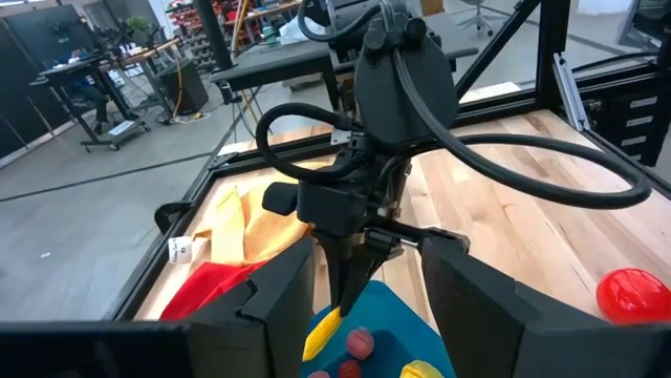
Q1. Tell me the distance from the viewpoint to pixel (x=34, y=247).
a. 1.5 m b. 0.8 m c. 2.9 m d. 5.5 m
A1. c. 2.9 m

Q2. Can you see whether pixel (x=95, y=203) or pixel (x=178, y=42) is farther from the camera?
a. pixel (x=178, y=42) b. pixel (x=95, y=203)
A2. a. pixel (x=178, y=42)

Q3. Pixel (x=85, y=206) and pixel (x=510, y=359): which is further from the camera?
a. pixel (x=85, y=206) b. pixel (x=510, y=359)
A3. a. pixel (x=85, y=206)

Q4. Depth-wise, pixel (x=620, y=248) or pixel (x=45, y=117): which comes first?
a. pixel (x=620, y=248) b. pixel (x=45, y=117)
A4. a. pixel (x=620, y=248)

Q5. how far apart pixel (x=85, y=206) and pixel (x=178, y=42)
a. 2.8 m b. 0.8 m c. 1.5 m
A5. a. 2.8 m

